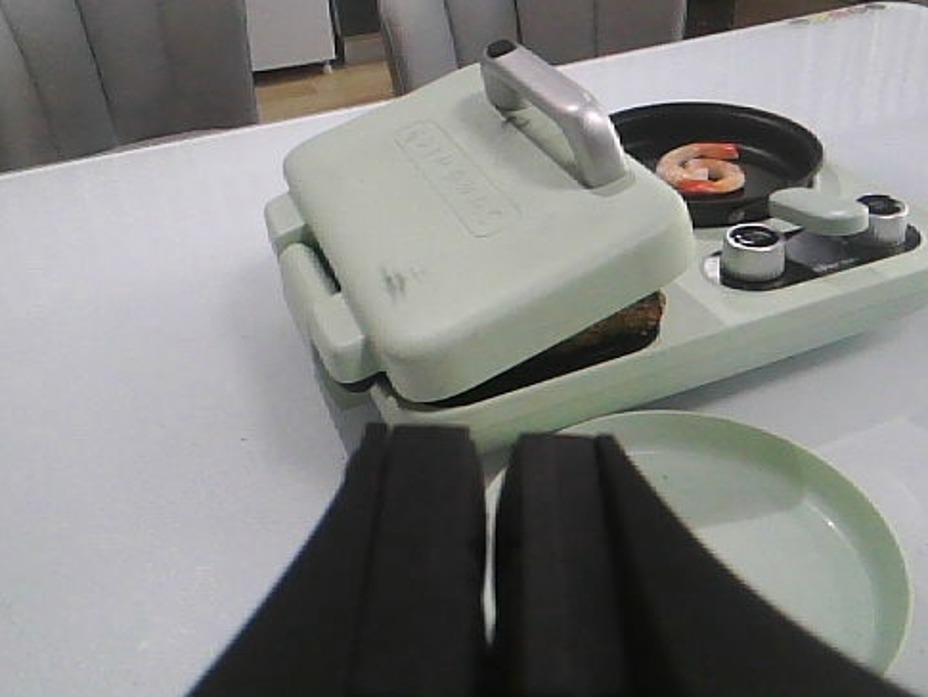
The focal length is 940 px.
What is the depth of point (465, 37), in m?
1.448
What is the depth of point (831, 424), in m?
0.499
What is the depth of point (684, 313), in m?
0.494
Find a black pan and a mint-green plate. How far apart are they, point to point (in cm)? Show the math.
Black pan: at (779, 154), depth ~ 64.7 cm
Mint-green plate: at (766, 504), depth ~ 44.4 cm
Gap in the image plane ~ 20.2 cm
Depth gap = 64.7 - 44.4 = 20.3 cm
Total distance = sqrt(gap in the image plane**2 + depth gap**2) = sqrt(20.2**2 + 20.3**2) = 28.6 cm
